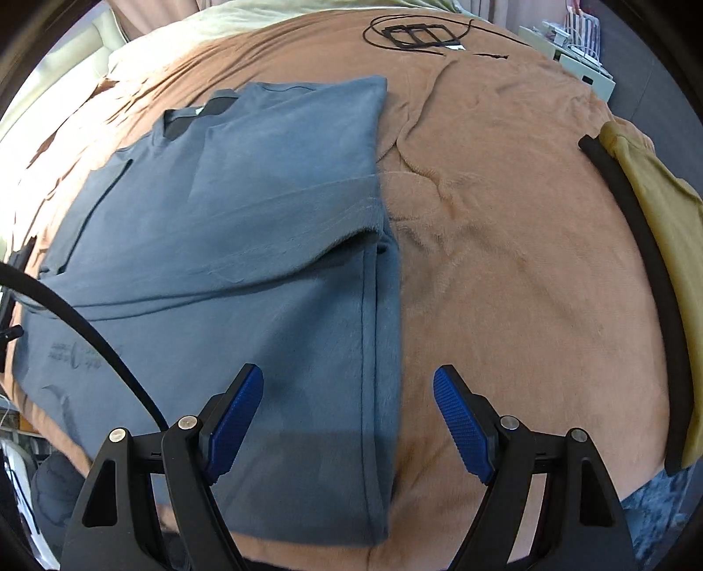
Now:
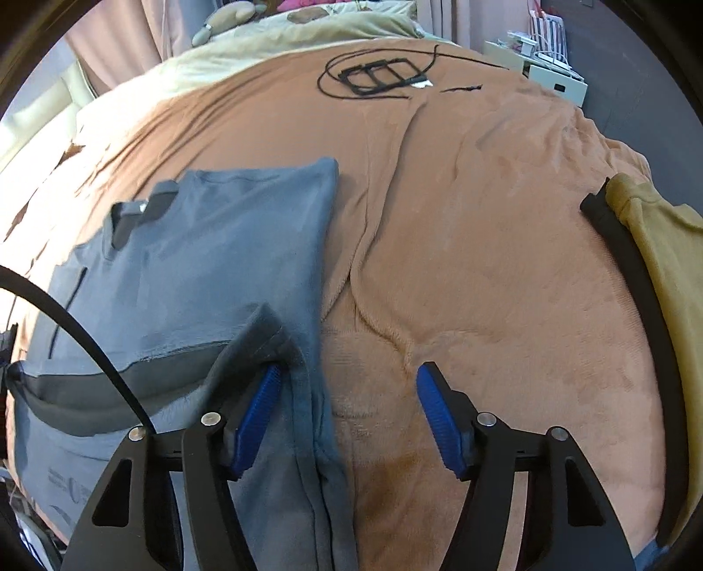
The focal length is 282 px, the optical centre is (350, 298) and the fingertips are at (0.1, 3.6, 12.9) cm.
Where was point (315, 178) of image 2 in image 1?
[370, 85]
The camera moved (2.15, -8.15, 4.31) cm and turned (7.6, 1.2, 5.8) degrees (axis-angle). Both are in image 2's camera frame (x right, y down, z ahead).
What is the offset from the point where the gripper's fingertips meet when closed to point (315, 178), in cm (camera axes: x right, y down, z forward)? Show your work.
In image 1: (370, 85)
Lens distortion: too large to triangulate
Depth: about 21.1 cm
Right of the camera: about -2.8 cm
Down from the camera: about -9.6 cm
Offset = (right, down, depth) - fingertips = (-2.8, -9.6, 21.1) - (0.1, 3.6, 12.9) = (-2.9, -13.2, 8.2) cm
Between the fingers? no
